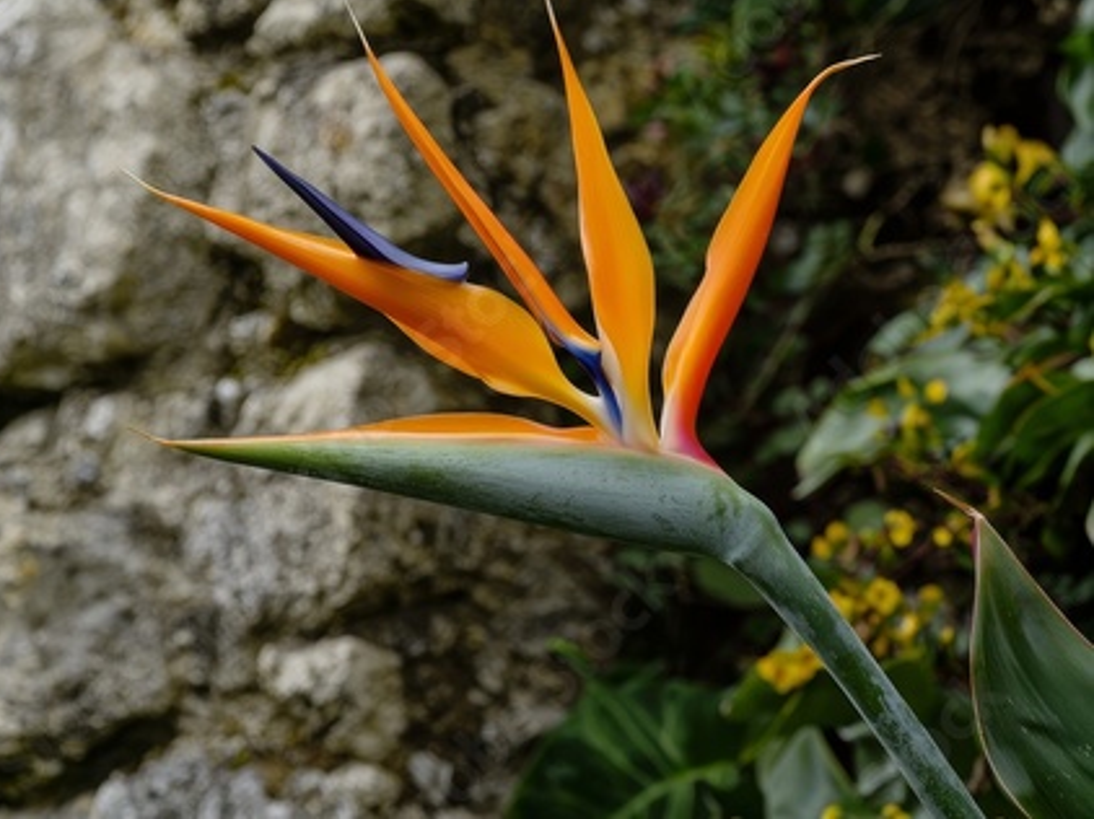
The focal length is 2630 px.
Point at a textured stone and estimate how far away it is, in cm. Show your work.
Location: (29, 633)
Edges: (14, 791), (42, 514)
Apparent span = √((42 − 14)² + (791 − 514)²) = 278 px
Physical span ≈ 12.4 cm
Distance from the camera = focal length × physical span / apparent span = 2630 × 12.4 / 278 = 117.3 cm
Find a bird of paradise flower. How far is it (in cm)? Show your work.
Location: (543, 317)
Edges: (159, 193), (740, 301)
Apparent span = √((740 − 159)² + (301 − 193)²) = 591 px
Physical span ≈ 14.6 cm
Distance from the camera = focal length × physical span / apparent span = 2630 × 14.6 / 591 = 65.0 cm
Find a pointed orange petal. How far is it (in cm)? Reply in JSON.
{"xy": [610, 257], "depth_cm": 65.7}
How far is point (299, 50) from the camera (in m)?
1.20
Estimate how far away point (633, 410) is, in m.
0.64
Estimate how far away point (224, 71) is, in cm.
123.0
